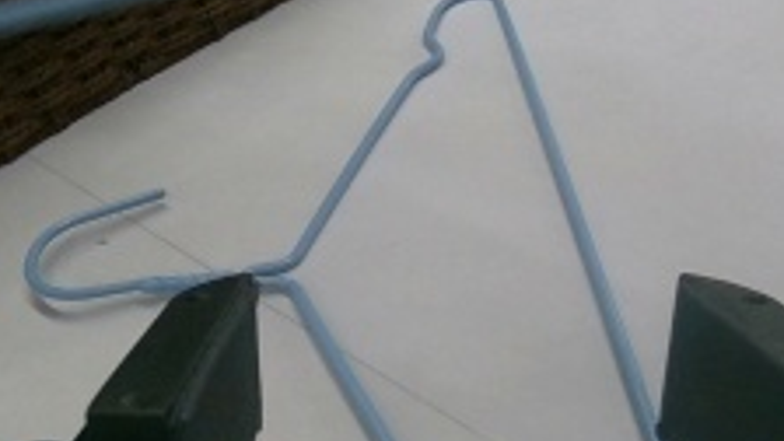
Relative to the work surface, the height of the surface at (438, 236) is 0.0 in.
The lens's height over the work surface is 7.0 in.
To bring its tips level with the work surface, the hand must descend 3.7 in.
